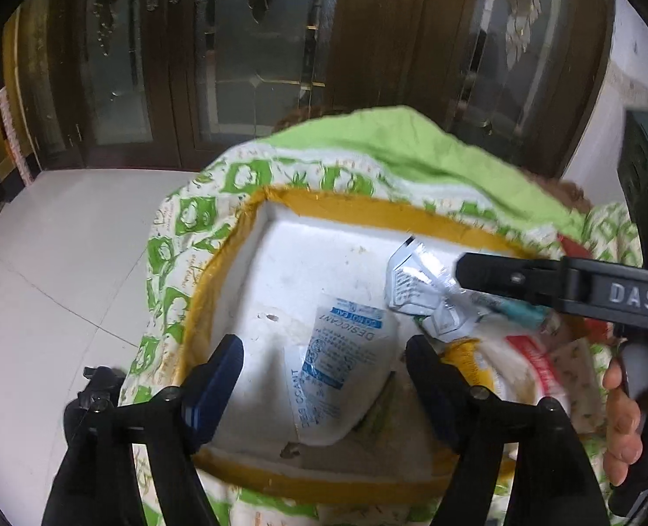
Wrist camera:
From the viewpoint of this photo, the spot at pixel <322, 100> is 83 cm away.
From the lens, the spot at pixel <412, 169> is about 25 cm away.
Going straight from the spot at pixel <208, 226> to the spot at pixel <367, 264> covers 15 cm.
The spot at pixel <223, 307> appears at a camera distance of 16 cm.
